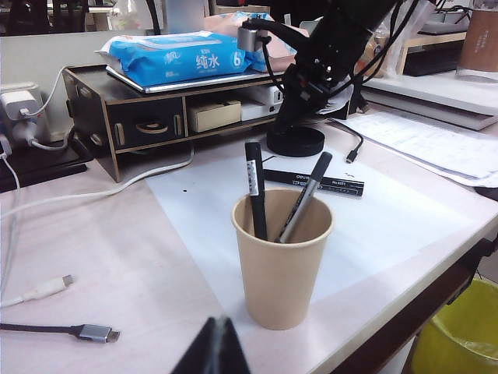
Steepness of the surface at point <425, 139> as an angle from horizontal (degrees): 1°
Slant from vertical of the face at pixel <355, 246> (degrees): 89°
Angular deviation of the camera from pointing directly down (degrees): 60°
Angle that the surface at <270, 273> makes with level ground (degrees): 83°
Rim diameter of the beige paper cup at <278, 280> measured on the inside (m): 0.068 m
